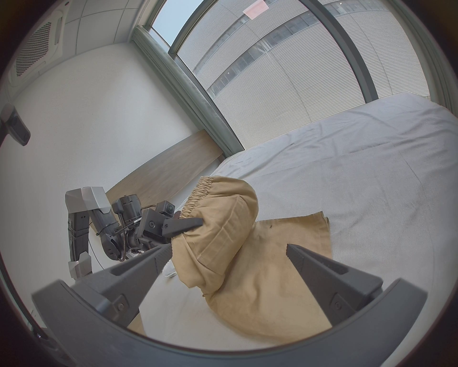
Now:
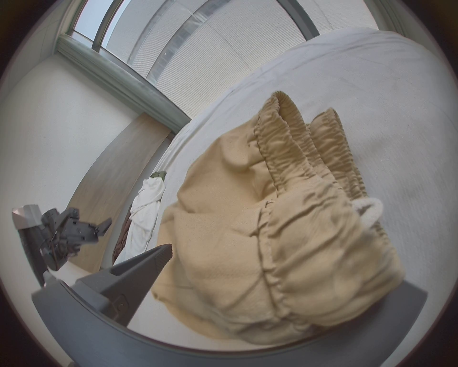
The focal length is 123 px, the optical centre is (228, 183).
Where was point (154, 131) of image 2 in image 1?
[208, 149]
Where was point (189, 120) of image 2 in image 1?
[242, 149]
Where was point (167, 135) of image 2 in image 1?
[219, 156]
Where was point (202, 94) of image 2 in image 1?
[260, 129]
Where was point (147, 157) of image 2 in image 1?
[196, 171]
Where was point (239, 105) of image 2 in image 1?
[298, 171]
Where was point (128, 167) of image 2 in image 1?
[178, 174]
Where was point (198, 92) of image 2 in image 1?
[256, 126]
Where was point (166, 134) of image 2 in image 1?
[217, 155]
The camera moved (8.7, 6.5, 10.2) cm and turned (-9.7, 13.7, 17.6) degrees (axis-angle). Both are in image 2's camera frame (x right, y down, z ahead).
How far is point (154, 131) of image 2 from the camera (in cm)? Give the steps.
In image 1: (208, 149)
Lens distortion: too large to triangulate
Depth ≈ 112.4 cm
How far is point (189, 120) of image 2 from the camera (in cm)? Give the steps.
In image 1: (242, 149)
Lens distortion: too large to triangulate
Depth ≈ 118.9 cm
